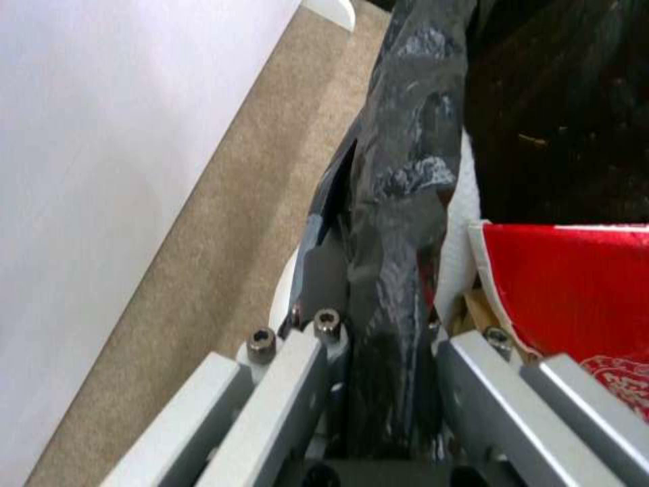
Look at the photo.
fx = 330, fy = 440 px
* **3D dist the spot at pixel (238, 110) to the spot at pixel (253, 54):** 8.2 cm
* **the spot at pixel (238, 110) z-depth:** 63.1 cm
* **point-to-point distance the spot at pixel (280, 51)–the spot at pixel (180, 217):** 35.8 cm
